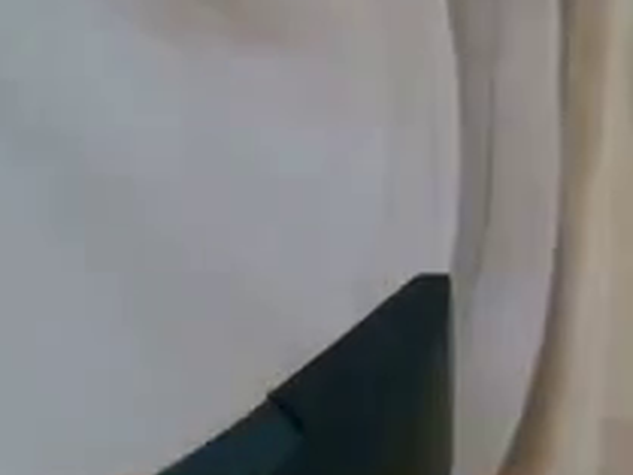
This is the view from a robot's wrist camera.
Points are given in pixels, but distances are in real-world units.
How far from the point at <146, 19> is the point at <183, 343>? approximately 0.080 m
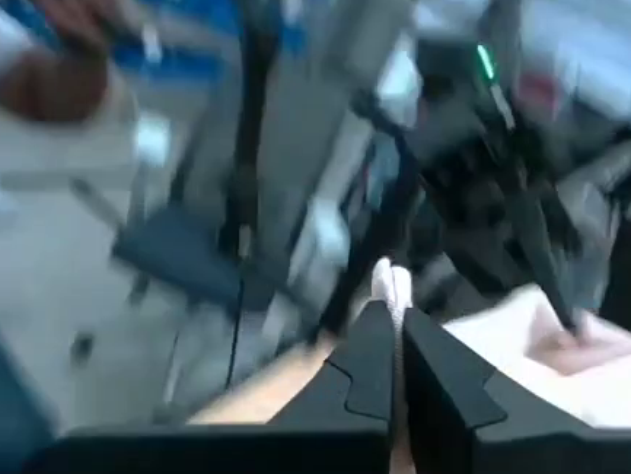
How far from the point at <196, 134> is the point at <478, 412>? approximately 1.652 m
